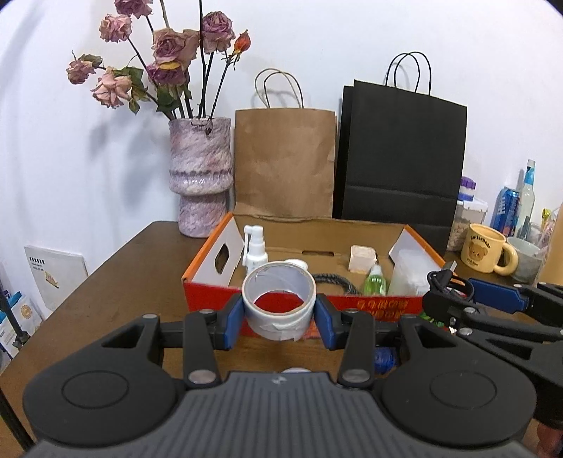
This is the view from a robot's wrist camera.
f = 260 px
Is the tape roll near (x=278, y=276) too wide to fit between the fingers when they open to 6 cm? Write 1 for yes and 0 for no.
0

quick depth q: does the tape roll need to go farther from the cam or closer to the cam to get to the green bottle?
farther

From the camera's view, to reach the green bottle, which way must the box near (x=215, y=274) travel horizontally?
right

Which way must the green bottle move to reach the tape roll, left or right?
left

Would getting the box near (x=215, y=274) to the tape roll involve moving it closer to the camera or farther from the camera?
closer

